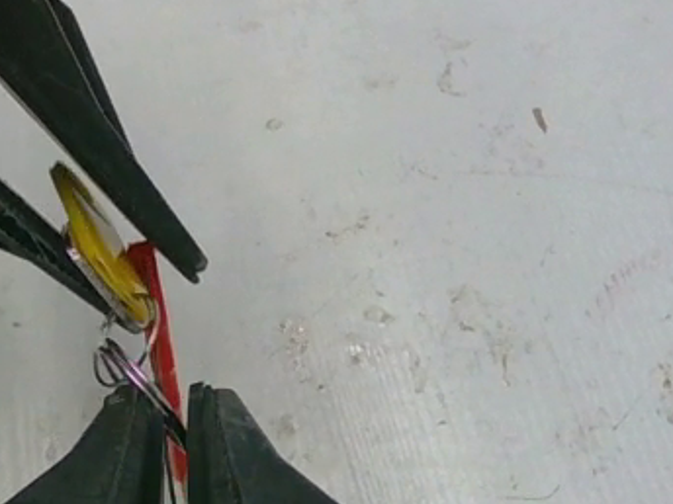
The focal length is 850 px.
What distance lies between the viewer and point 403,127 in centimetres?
37.2

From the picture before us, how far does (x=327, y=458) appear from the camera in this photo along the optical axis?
0.303m

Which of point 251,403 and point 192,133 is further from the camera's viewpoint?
point 192,133

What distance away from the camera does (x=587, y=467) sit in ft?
0.995

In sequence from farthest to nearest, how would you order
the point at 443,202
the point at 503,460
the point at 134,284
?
1. the point at 443,202
2. the point at 503,460
3. the point at 134,284

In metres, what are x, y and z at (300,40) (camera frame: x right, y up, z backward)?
(-0.018, 0.096, -0.396)

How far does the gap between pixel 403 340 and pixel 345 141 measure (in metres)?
0.094

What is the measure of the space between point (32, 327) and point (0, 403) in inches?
1.32

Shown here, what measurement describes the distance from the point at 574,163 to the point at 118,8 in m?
0.220

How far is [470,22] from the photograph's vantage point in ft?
1.310

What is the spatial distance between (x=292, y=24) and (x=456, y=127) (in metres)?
0.092

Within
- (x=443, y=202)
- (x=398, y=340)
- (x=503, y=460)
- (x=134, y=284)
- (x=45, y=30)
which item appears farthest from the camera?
(x=443, y=202)

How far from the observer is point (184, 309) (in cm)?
33.0

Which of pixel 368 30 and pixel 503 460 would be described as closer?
pixel 503 460

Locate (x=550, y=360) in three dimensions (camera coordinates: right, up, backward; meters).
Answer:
(0.076, -0.040, -0.322)

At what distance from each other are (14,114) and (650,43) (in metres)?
0.279

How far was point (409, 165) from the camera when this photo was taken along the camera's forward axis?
36.3 cm

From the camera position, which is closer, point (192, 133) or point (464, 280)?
point (464, 280)

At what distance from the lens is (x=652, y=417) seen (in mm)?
313

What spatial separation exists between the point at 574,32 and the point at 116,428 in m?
0.334

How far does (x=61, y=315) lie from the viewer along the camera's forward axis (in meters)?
0.328

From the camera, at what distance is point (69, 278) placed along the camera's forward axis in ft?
0.540

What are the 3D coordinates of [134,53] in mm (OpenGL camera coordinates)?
(-95, 93, -394)
